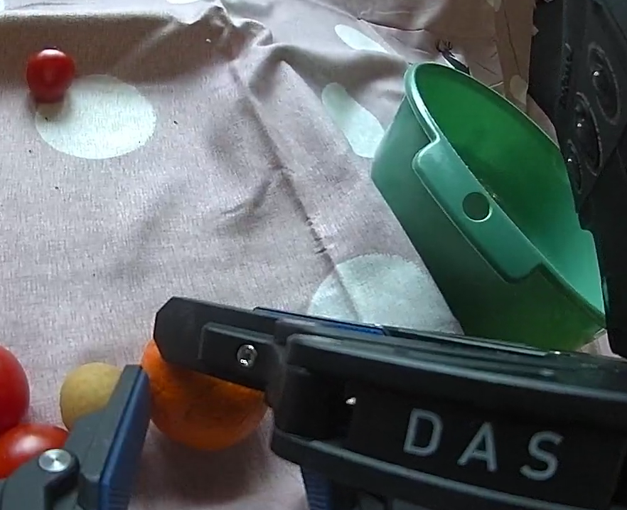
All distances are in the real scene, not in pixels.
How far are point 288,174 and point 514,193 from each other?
0.21m

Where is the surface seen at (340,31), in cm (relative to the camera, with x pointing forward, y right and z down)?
(42.9, 3.9, -23.9)

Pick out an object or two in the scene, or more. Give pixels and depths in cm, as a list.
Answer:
- lone tomato (50,73): 18.3 cm
- green tub (488,203): 16.5 cm

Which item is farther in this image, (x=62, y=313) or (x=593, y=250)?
(x=593, y=250)

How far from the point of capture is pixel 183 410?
0.11 metres

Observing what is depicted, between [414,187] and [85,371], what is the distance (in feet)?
0.49

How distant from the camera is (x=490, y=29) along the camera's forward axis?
1.861ft

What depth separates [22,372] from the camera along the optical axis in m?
0.10

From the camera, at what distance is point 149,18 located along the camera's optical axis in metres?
0.23

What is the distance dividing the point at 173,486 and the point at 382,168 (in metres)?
0.17

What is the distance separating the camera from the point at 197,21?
0.25 metres

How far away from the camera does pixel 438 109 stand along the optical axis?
291 mm

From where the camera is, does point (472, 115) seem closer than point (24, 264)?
No

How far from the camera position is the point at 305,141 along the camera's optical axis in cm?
22.9

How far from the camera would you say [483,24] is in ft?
1.85

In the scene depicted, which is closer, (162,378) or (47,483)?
(47,483)

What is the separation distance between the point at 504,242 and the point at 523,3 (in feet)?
2.20

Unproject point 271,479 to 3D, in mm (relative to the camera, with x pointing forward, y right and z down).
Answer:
(133, -11, 76)
